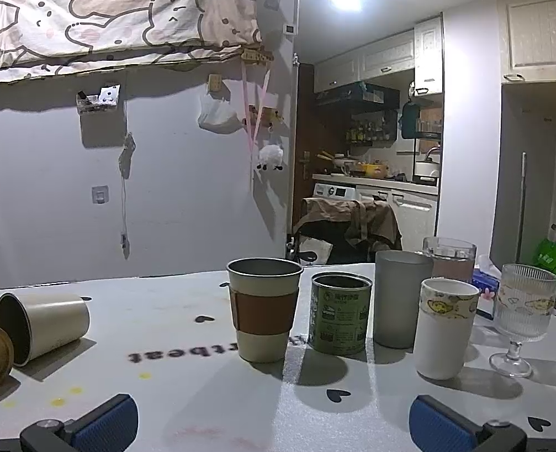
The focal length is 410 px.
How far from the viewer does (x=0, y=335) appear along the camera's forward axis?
33.6 cm

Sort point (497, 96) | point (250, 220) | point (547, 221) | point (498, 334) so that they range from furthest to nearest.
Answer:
point (547, 221) → point (497, 96) → point (250, 220) → point (498, 334)

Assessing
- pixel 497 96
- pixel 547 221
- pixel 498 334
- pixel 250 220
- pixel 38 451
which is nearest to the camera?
pixel 38 451

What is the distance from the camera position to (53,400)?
32.0 cm

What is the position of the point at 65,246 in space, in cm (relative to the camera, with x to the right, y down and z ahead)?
(-69.6, 4.5, 122.8)

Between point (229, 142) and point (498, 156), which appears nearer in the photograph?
point (229, 142)

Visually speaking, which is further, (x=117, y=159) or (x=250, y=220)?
(x=250, y=220)

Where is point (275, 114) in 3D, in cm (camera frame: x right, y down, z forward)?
(-0.9, -39.6, 141.6)

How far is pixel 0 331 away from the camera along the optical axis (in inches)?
13.23

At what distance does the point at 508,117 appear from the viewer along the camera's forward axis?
1750mm

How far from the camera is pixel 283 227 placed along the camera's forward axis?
150.0cm

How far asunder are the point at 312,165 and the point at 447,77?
5.979 feet

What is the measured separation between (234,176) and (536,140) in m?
1.597

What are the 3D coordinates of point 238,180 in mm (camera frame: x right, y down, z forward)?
(-133, -156, 1413)

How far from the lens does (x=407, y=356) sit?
0.459 meters

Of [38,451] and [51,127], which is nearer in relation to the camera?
[38,451]

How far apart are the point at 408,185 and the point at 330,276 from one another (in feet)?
6.898

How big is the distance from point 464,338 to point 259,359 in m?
0.223

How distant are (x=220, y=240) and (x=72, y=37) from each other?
0.870 metres

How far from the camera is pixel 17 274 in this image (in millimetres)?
1168

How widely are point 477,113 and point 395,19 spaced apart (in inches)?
34.09

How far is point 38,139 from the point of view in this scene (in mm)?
1149

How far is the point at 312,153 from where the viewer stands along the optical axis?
3.753m
